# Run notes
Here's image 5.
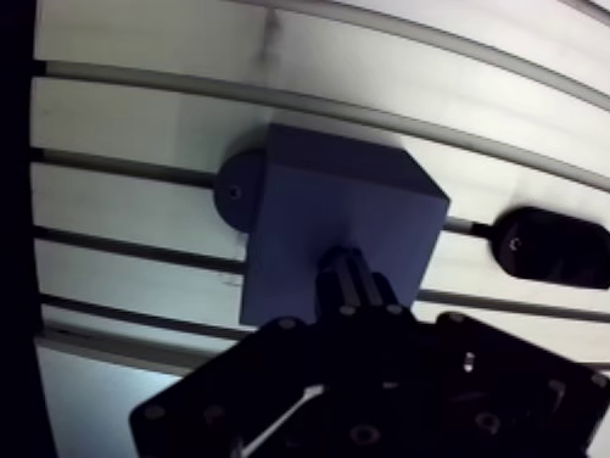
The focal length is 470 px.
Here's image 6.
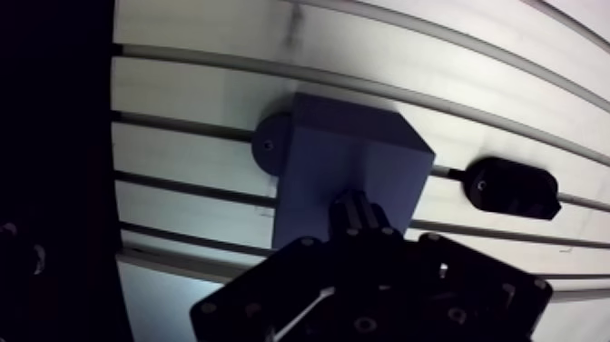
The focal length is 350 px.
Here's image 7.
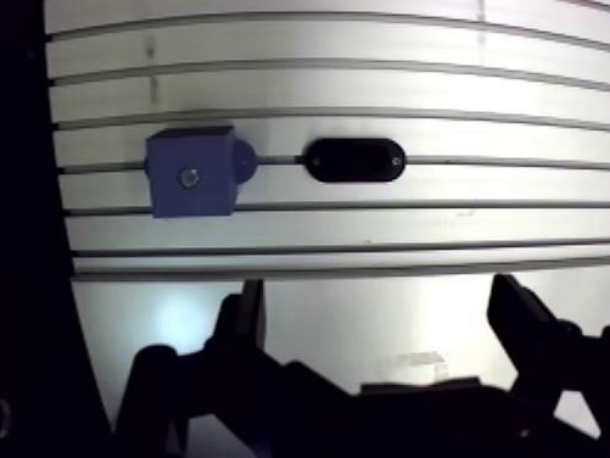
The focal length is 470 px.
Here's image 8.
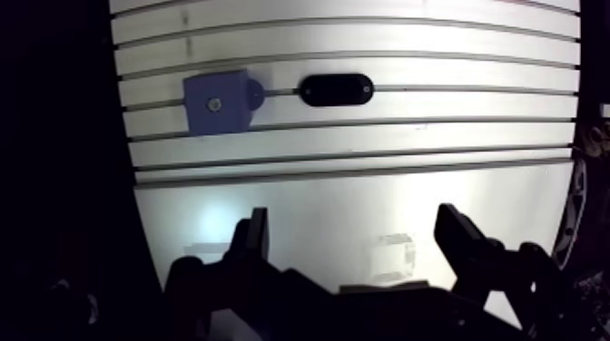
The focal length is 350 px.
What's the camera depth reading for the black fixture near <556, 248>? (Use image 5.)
About 26.1 centimetres
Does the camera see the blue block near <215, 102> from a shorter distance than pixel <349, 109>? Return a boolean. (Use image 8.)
True
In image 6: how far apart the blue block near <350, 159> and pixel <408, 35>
About 10.2 centimetres
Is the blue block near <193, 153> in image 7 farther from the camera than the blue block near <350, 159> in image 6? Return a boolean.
True
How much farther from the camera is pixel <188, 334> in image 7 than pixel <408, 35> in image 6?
32.8 centimetres
